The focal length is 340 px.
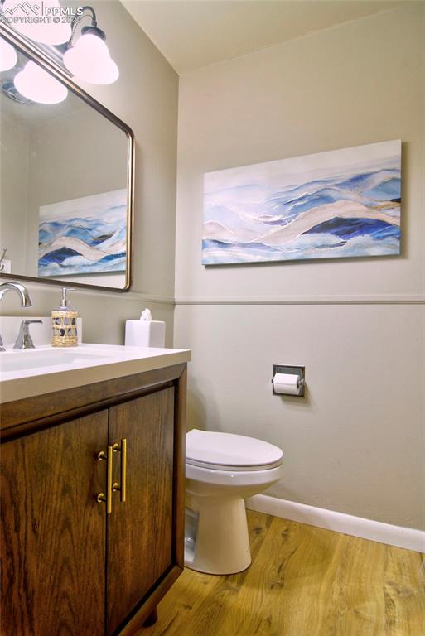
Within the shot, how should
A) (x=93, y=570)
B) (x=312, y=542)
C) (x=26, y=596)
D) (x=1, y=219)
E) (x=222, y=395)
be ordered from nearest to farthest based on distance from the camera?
(x=26, y=596)
(x=93, y=570)
(x=1, y=219)
(x=312, y=542)
(x=222, y=395)

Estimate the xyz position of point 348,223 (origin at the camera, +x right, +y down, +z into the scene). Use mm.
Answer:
(616, -430, 1560)

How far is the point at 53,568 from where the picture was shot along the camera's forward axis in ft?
2.15

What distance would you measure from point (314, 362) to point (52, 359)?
1156 mm

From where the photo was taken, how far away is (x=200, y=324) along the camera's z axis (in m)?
1.91

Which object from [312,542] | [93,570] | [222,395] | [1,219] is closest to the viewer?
[93,570]

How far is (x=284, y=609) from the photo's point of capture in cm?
113

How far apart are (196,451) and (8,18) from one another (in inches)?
61.4

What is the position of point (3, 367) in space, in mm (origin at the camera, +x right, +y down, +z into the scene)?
(-536, 127, 883)

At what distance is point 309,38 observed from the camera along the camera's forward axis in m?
1.69

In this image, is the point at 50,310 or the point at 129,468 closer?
the point at 129,468

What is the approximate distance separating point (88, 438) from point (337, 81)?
6.06ft

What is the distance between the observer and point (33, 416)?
606 mm

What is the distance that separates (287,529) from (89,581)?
3.70 ft

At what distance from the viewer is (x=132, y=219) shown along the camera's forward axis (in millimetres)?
1591

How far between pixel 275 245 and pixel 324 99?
2.38 feet

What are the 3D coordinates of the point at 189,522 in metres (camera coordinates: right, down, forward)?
(-0.10, 0.89, 1.49)

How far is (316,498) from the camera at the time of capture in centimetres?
163

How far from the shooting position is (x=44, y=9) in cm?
109

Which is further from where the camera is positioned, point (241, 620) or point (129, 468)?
point (241, 620)

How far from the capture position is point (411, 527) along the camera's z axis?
4.80 ft

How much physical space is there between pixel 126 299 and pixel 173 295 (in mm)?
426

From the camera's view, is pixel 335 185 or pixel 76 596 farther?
pixel 335 185
